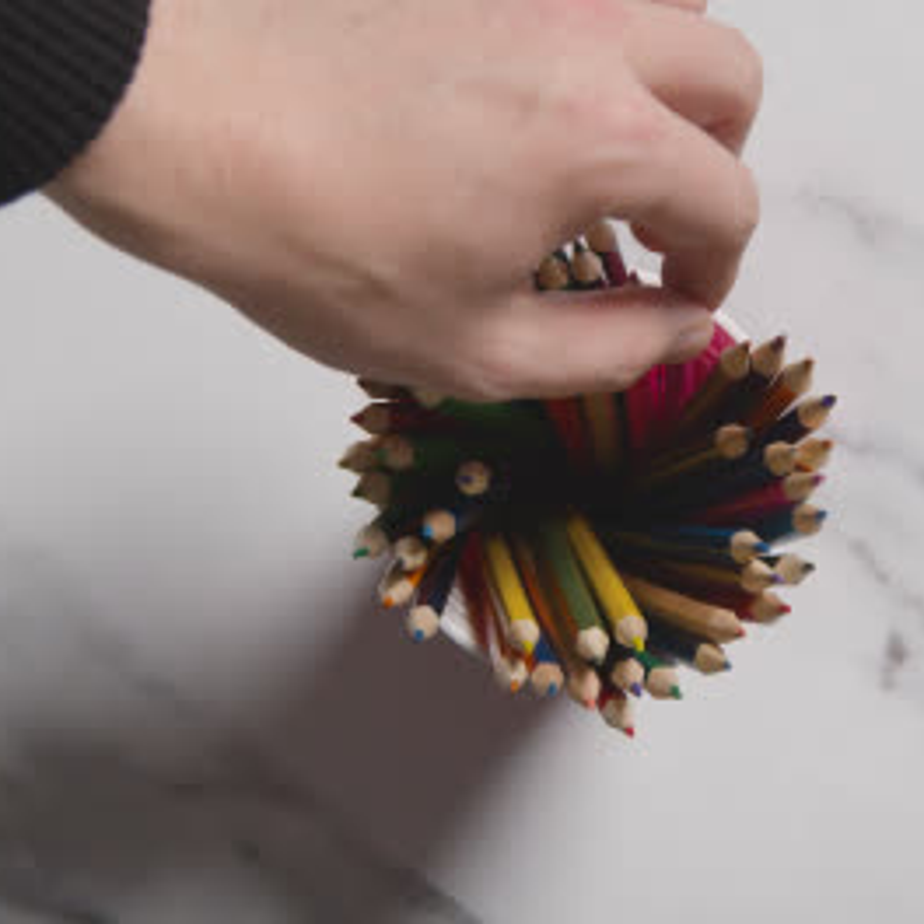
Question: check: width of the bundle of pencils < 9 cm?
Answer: no

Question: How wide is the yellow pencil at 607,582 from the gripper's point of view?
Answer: approximately 0.6 cm

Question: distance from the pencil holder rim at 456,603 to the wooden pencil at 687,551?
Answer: approximately 6.1 cm

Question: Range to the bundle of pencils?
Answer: approximately 59.0 cm

